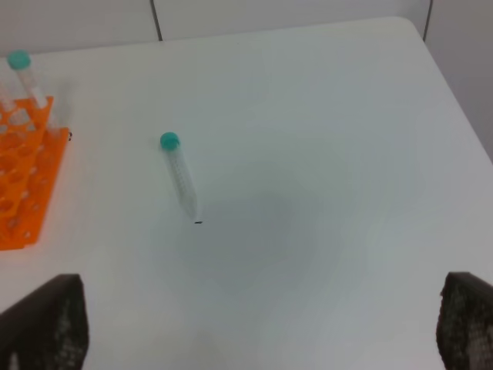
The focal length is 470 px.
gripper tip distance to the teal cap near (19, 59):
43.6 centimeters.
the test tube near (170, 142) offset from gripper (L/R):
Left by 7.8 centimeters.
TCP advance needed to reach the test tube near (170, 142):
41.3 centimeters.
